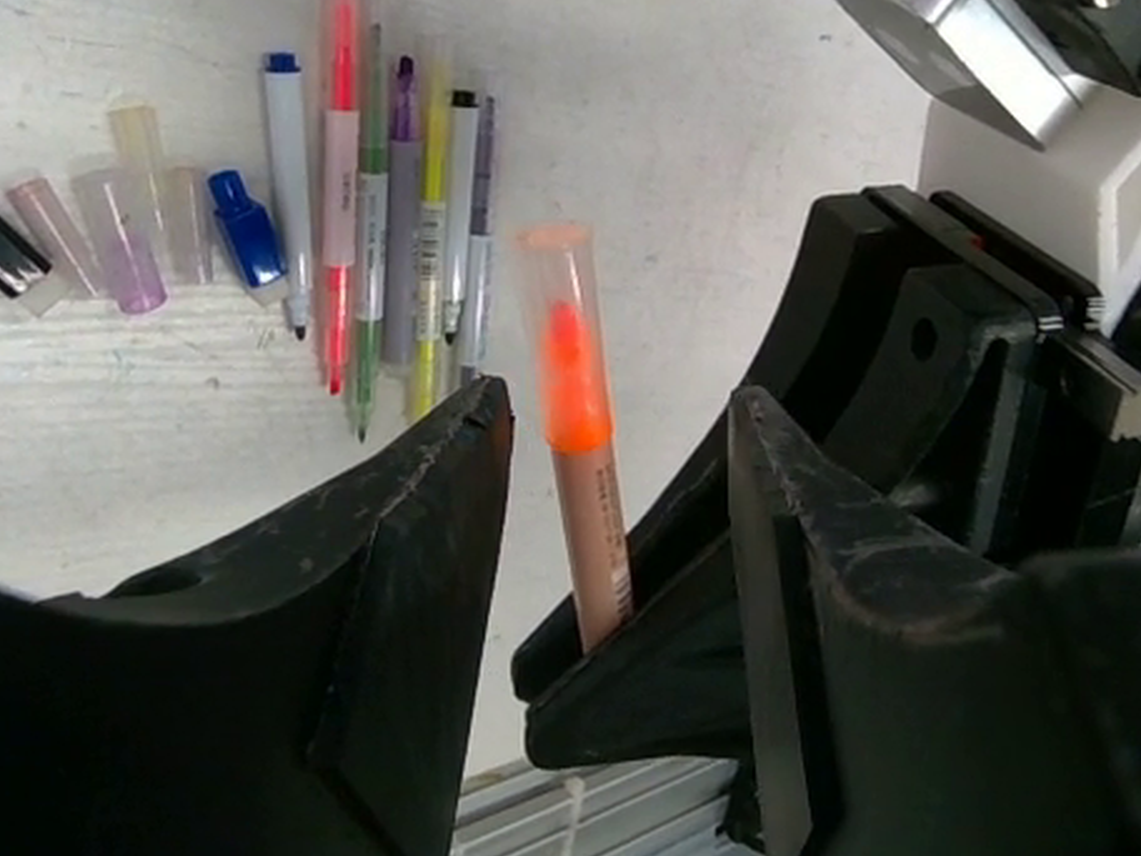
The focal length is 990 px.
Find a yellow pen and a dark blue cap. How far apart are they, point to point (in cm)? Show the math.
Yellow pen: at (434, 158), depth ≈ 31.8 cm
Dark blue cap: at (246, 224), depth ≈ 27.8 cm
Offset across the image ≈ 5.1 cm
Depth offset = 31.8 - 27.8 = 4.0 cm
Distance = sqrt(offset across the image^2 + depth offset^2) = sqrt(5.1^2 + 4.0^2) = 6.5 cm
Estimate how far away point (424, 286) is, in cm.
32.8
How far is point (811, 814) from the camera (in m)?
0.071
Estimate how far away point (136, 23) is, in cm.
25.5
